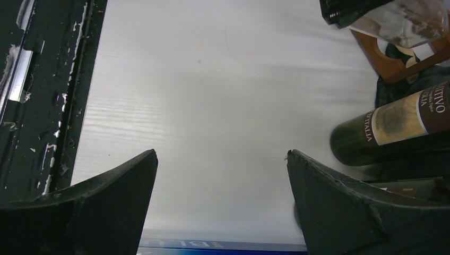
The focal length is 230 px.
what's the forward distance to the wine bottle near 404,129 from the fingertips along the gripper's axis
Answer in centimetres.

8.1 centimeters

left or right for the wine bottle near 404,129

right

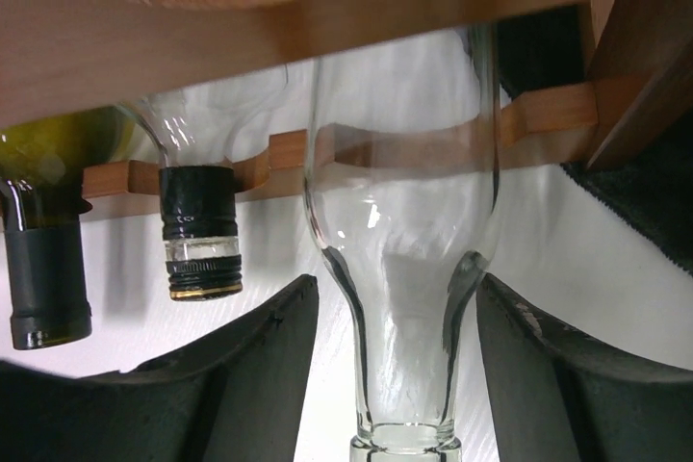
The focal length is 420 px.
what's the forward distance to the wine bottle near 41,151 from the fingertips along the gripper's axis
Answer in centimetres.

7.0 centimeters

left or right for the wine bottle near 41,151

left

